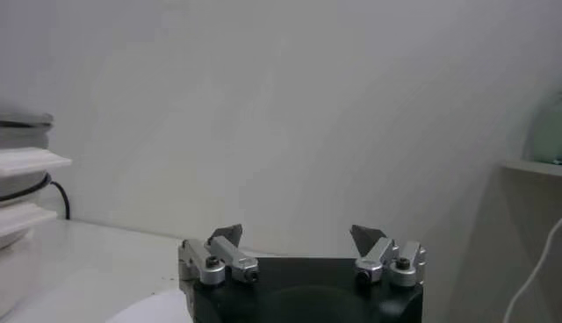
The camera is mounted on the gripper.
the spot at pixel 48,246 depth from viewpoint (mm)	495
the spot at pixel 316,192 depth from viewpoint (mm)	604
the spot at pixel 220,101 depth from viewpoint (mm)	582
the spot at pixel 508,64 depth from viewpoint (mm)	563
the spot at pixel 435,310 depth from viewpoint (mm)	647
